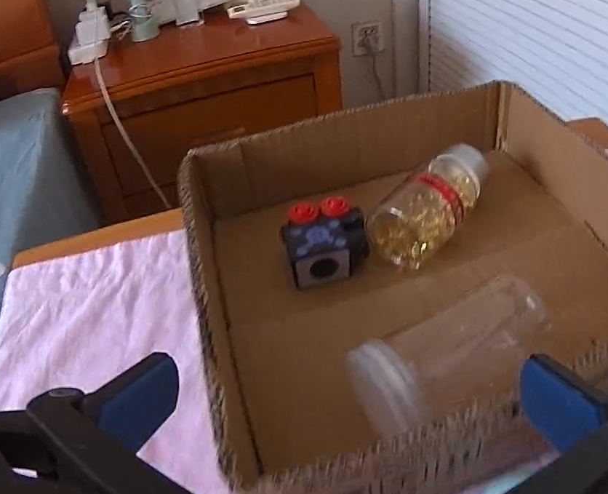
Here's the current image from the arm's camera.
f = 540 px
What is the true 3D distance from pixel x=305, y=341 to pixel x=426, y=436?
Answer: approximately 12.3 cm
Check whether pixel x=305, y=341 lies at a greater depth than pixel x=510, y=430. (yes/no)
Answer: yes
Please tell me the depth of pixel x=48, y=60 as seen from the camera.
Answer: approximately 89.7 cm
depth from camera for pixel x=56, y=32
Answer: approximately 97.7 cm
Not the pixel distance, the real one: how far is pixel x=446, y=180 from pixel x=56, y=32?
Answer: approximately 97.7 cm
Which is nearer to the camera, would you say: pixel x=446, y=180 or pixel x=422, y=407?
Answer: pixel x=422, y=407
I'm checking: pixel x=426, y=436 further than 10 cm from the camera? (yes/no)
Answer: yes
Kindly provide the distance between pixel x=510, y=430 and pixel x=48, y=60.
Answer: approximately 99.3 cm
